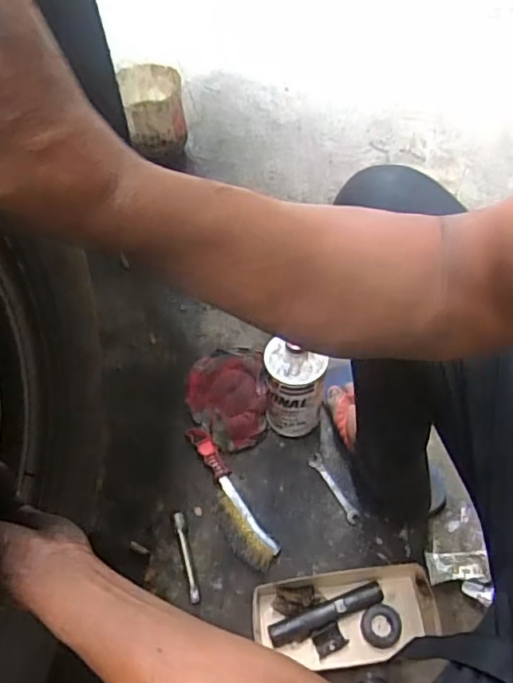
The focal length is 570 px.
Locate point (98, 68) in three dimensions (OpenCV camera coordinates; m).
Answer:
(-0.179, -0.311, 0.673)

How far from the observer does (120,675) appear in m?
0.318

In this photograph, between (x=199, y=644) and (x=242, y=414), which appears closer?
(x=199, y=644)

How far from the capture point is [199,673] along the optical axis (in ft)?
1.007

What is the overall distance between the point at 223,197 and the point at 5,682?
49.5cm

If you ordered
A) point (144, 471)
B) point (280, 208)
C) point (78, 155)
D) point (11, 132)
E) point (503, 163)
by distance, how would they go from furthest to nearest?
point (503, 163) → point (144, 471) → point (280, 208) → point (78, 155) → point (11, 132)

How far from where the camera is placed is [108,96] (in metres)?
0.695

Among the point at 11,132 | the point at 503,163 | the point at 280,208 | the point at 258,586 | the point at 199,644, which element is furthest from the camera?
the point at 503,163

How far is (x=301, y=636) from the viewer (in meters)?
0.718

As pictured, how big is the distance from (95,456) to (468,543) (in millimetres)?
558

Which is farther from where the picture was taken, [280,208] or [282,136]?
[282,136]

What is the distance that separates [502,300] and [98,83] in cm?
55.8

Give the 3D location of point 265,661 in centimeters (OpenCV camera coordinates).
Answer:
(0.5, 18.2, 31.8)

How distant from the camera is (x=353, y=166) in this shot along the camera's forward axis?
1250 millimetres

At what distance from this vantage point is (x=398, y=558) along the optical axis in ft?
2.599

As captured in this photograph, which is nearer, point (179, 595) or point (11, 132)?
point (11, 132)

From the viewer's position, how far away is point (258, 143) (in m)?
1.282

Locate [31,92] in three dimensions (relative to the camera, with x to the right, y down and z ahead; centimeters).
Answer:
(-7.2, -8.0, 19.1)

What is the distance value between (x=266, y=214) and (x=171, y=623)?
246mm

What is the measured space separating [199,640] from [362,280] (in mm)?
227

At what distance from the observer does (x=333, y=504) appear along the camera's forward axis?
2.700ft

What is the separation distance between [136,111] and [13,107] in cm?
103.3

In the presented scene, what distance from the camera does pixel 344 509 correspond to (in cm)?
81.7
